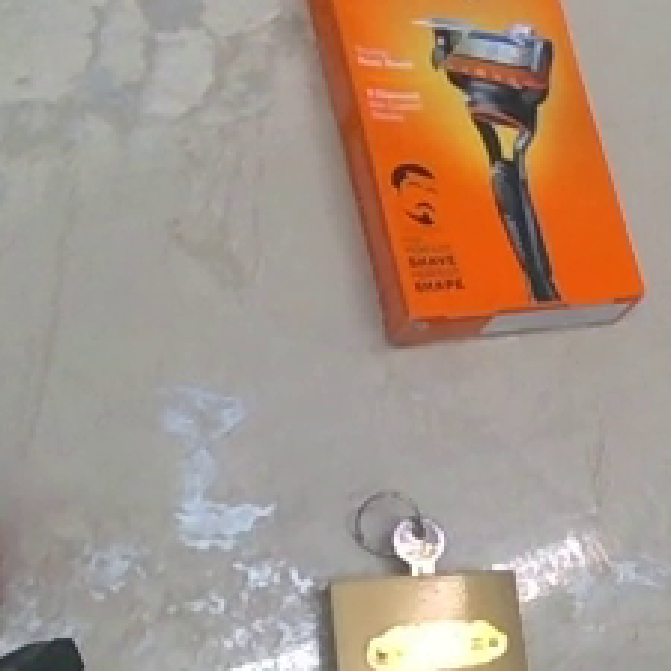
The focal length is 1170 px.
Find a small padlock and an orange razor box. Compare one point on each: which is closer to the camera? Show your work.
Small padlock: pixel (430, 648), depth ~ 39.0 cm
Orange razor box: pixel (463, 111), depth ~ 44.8 cm
Comparison: 39.0 < 44.8
Answer: small padlock
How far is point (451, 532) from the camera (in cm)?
42.1
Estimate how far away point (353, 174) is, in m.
0.443
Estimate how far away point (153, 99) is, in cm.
43.0
